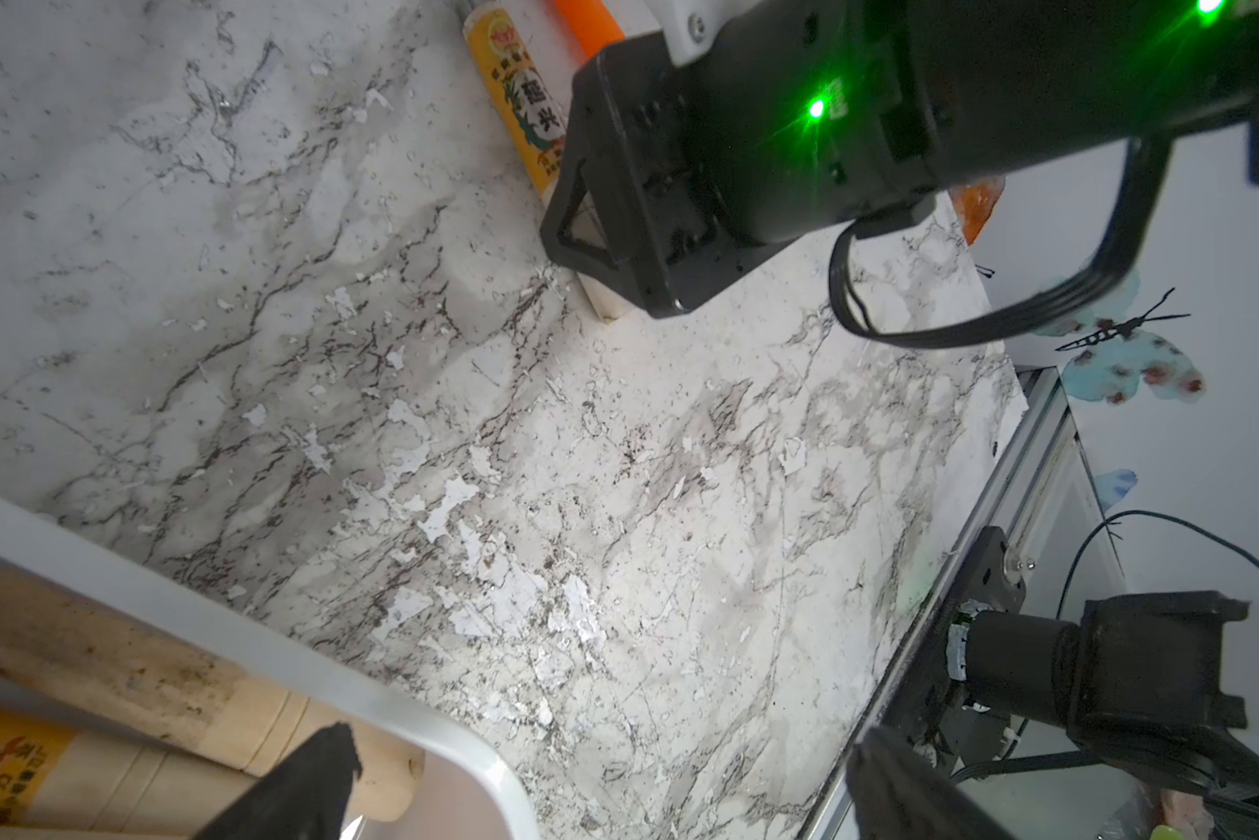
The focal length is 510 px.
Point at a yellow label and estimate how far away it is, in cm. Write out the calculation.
Location: (529, 111)
Edges: (495, 107), (544, 82)
Apparent size = √((544 − 495)² + (107 − 82)²) = 55 px
True size ≈ 2.3 cm
Depth = focal length × true size ÷ apparent size = 510 × 2.3 ÷ 55 = 21.3 cm
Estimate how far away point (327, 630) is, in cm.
18.1
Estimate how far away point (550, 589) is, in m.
0.225
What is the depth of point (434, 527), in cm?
20.2
